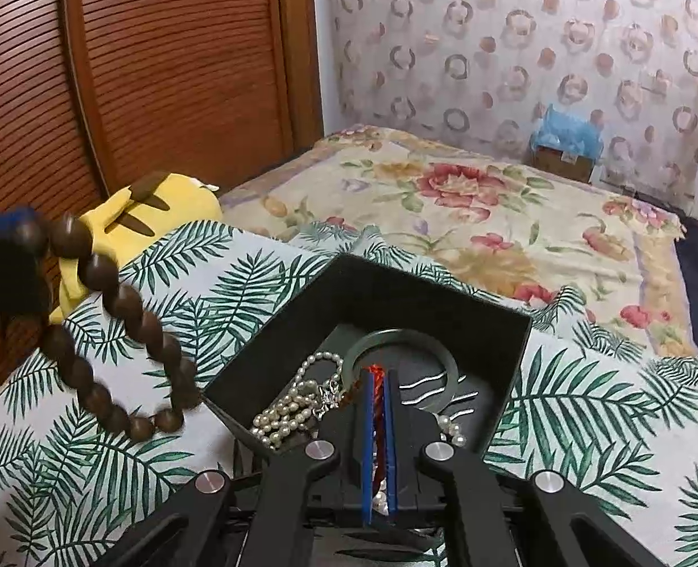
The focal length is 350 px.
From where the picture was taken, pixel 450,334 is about 0.213 m away.
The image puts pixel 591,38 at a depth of 1.093 m.
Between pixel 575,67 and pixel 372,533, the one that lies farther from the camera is pixel 575,67.
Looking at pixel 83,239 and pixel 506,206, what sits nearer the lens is pixel 83,239.
